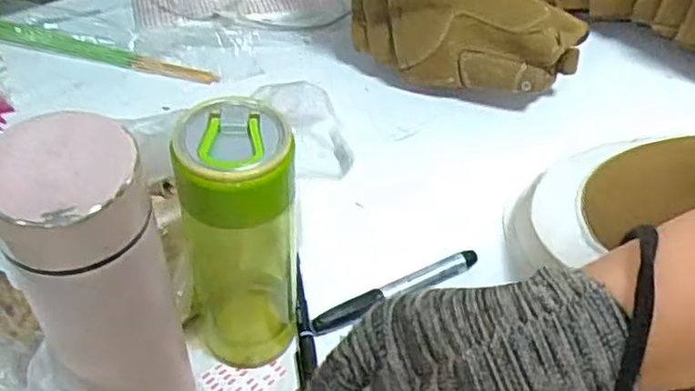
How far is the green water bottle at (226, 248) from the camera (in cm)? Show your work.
Edges: (231, 96), (235, 367)
True size ≈ 16.4 cm
Size in pixels = √((235 - 231)² + (367 - 96)²) = 271 px
Focal length ≈ 690 px
Depth = focal length × true size / size in pixels = 690 × 16.4 / 271 = 41.8 cm
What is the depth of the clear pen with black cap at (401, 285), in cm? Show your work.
Edges: (311, 330), (476, 254)
True size ≈ 13.3 cm
Size in pixels = √((476 - 311)² + (330 - 254)²) = 182 px
Depth = focal length × true size / size in pixels = 690 × 13.3 / 182 = 50.4 cm
